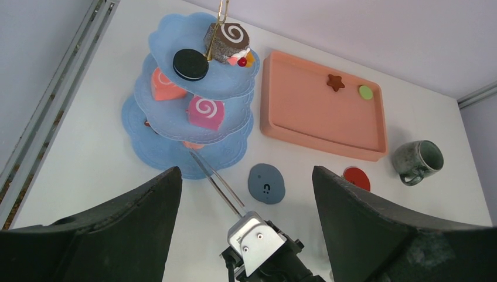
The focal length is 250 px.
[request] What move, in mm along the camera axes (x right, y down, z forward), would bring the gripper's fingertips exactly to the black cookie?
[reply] (-76, -119, 179)
